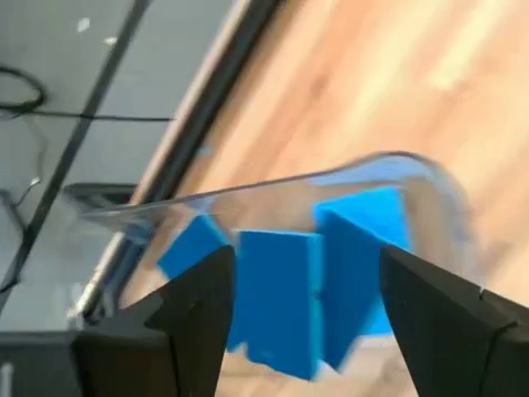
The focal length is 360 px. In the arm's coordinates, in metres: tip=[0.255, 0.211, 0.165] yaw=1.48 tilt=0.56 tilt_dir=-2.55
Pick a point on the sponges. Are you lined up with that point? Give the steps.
Sponges: at (363, 238)
Going straight down, the gripper lands at: (370, 244)
Error right in the image ≈ -0.004 m
Error up in the image ≈ 0.004 m
Image right, in the arm's axes = (cos(yaw), sin(yaw)) = (cos(1.48), sin(1.48)) = (0.091, 0.996)
Image up, in the arm's axes = (-sin(yaw), cos(yaw)) = (-0.996, 0.091)
Move = error right × image right + error up × image up = -0.004 × (0.091, 0.996) + 0.004 × (-0.996, 0.091) = (-0.004, -0.004) m
Target = tip + move = (0.255, 0.211) + (-0.004, -0.004) = (0.251, 0.207) m
Distance to move = √((-0.004)² + (-0.004)²) = 0.006 m
Lined up (within 0.02 m)? 0.006 < 0.02, so yes
